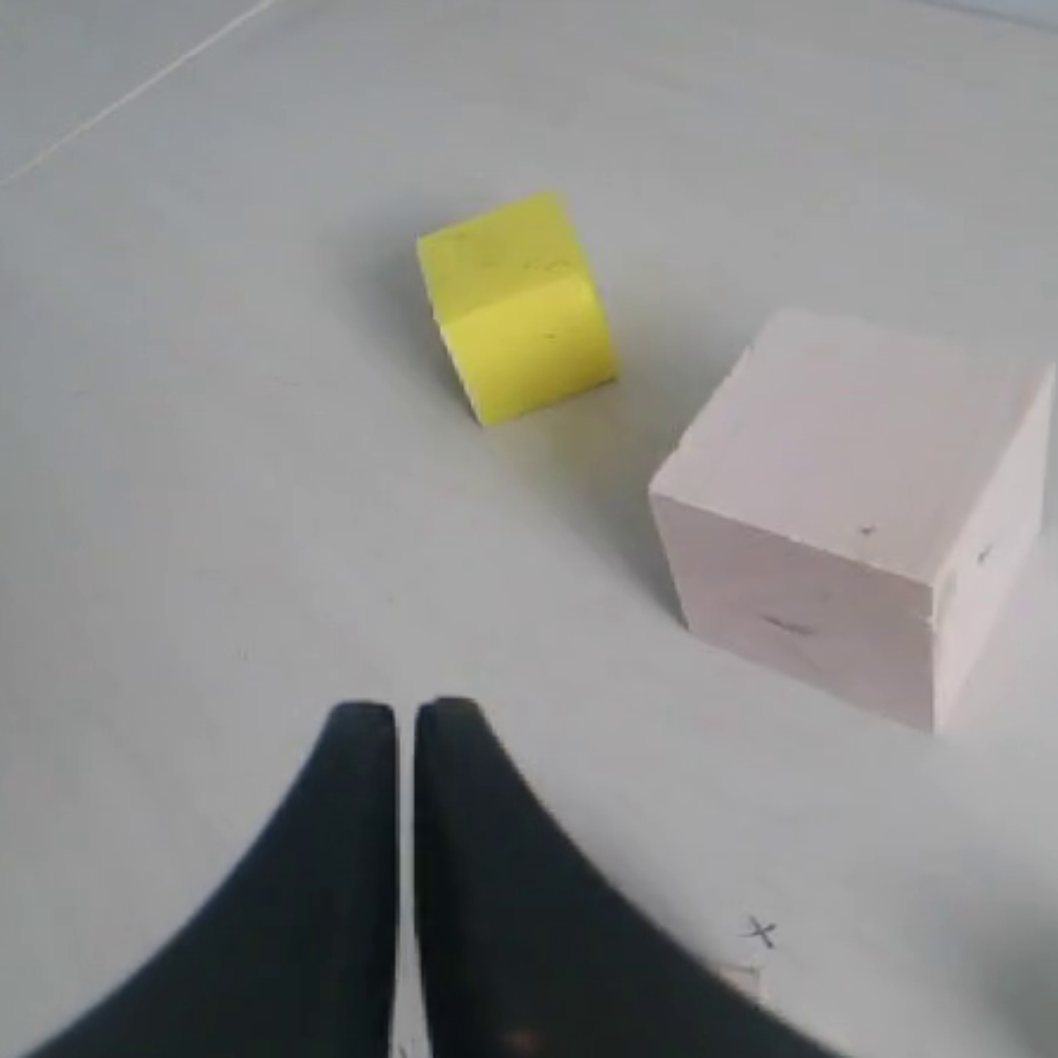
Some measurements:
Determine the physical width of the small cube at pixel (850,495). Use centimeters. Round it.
approximately 11 centimeters

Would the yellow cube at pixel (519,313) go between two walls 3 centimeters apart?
no

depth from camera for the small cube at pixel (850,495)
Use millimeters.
approximately 311 millimeters

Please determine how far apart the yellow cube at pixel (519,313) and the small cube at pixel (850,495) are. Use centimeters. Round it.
approximately 17 centimeters

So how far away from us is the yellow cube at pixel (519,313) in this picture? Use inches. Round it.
approximately 18 inches

